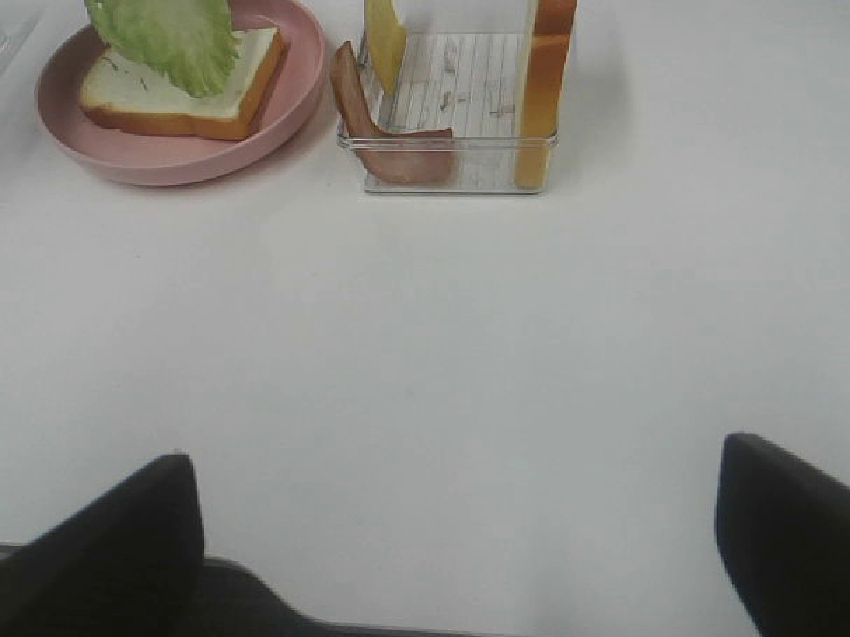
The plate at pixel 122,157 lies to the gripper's left.
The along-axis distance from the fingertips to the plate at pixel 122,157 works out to 15 inches.
